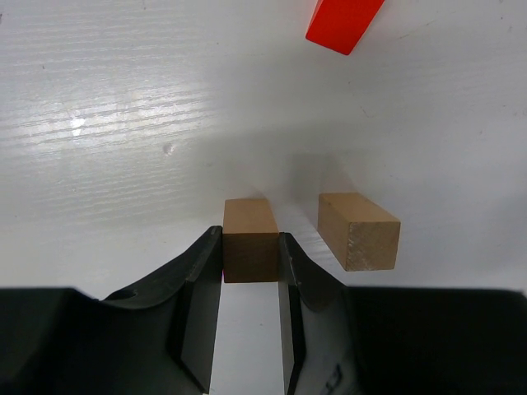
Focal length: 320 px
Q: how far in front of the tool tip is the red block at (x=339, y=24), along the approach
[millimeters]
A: 83 millimeters.
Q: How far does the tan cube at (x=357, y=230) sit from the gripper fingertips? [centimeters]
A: It measures 4.8 centimeters.
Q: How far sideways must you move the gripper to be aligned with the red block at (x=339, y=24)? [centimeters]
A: Probably 4.2 centimeters to the right.
